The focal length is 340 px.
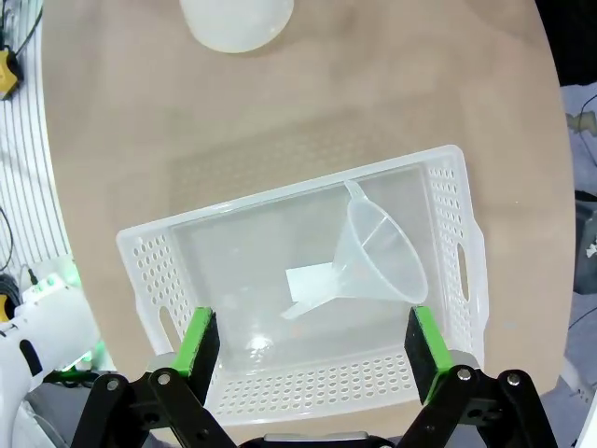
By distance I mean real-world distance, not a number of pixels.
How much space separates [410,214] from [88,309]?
0.560 m

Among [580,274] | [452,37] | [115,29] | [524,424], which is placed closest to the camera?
[524,424]

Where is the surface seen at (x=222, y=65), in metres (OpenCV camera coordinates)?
(-0.076, -0.159, 0.301)

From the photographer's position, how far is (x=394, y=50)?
0.282m

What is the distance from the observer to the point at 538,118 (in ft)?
0.913

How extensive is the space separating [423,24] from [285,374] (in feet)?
1.299

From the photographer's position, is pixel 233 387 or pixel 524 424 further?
pixel 233 387

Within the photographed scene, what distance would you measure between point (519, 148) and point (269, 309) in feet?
1.021

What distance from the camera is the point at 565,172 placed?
0.287 m

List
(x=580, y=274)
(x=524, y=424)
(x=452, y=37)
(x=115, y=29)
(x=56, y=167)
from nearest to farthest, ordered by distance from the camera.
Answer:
(x=524, y=424) → (x=452, y=37) → (x=115, y=29) → (x=56, y=167) → (x=580, y=274)

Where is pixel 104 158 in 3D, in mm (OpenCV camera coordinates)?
(-221, -79, 333)

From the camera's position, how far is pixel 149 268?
29.5 centimetres

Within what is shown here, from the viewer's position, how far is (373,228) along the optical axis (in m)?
0.322

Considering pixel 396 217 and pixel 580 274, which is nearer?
pixel 396 217

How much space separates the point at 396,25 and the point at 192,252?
30.9 centimetres

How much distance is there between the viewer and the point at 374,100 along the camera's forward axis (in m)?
0.295

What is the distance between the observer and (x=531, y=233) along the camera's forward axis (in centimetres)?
30.5

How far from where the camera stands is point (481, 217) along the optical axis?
1.012ft

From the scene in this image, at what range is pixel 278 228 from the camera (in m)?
0.331

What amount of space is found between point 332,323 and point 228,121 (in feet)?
0.758

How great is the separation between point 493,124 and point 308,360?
31.9cm

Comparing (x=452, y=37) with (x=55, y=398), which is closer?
(x=452, y=37)

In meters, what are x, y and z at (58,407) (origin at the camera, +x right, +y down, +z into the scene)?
(-1.619, 1.199, 1.618)
